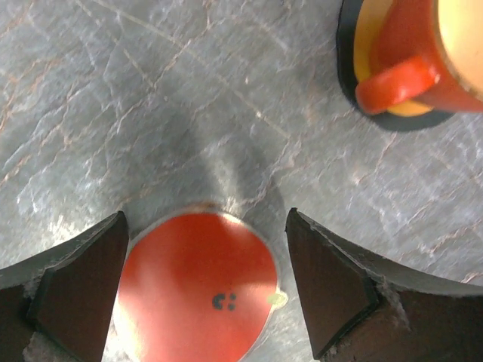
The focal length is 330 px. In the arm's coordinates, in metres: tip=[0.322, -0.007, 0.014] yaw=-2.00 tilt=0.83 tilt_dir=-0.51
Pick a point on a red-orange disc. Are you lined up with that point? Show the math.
Red-orange disc: at (197, 286)
Where the gripper would land if lowered straight down: (205, 215)
Error right in the picture ≈ -0.004 m
Error up in the picture ≈ -0.035 m
Picture right, in the arm's axes = (cos(yaw), sin(yaw)) = (cos(-2.00), sin(-2.00)) = (-0.416, -0.909)
Picture up, in the arm's axes = (-sin(yaw), cos(yaw)) = (0.909, -0.416)
Move = error right × picture right + error up × picture up = -0.004 × (-0.416, -0.909) + (-0.035) × (0.909, -0.416) = (-0.030, 0.018) m
Goal = tip + move = (0.322, -0.007) + (-0.030, 0.018) = (0.292, 0.011) m
Distance to move = √((-0.030)² + 0.018²) = 0.035 m
Lined up (within 0.02 m)? 0.035 ≥ 0.02, so no
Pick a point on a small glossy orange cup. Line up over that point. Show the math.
Small glossy orange cup: at (450, 54)
Where the gripper would land if lowered straight down: (205, 215)
Error right in the picture ≈ 0.074 m
Error up in the picture ≈ 0.060 m
Picture right, in the arm's axes = (cos(yaw), sin(yaw)) = (cos(-2.00), sin(-2.00)) = (-0.416, -0.909)
Picture up, in the arm's axes = (-sin(yaw), cos(yaw)) = (0.909, -0.416)
Move = error right × picture right + error up × picture up = 0.074 × (-0.416, -0.909) + 0.060 × (0.909, -0.416) = (0.024, -0.092) m
Goal = tip + move = (0.322, -0.007) + (0.024, -0.092) = (0.346, -0.099) m
Distance to move = √(0.024² + (-0.092)²) = 0.095 m
Lined up before the move (within 0.02 m)? 0.095 ≥ 0.02, so no
